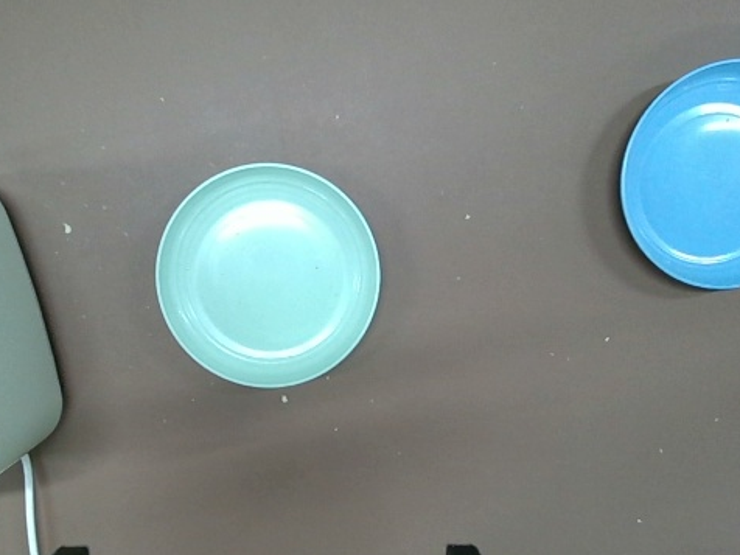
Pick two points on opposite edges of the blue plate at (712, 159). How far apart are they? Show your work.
Actual span ≈ 19.4 cm
Edges: (711, 64), (711, 288)
Span in the image = 288 - 64 = 224 px
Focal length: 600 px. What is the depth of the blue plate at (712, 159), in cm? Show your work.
Depth = focal length · actual span / span in the image = 600 · 19.4 / 224 = 52.0 cm
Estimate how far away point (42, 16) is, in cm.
51.6
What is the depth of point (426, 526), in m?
0.597
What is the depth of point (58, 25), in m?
0.517
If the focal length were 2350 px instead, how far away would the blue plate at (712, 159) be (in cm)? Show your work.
Depth = focal length · actual span / span in the image = 2350 · 19.4 / 224 = 203.5 cm
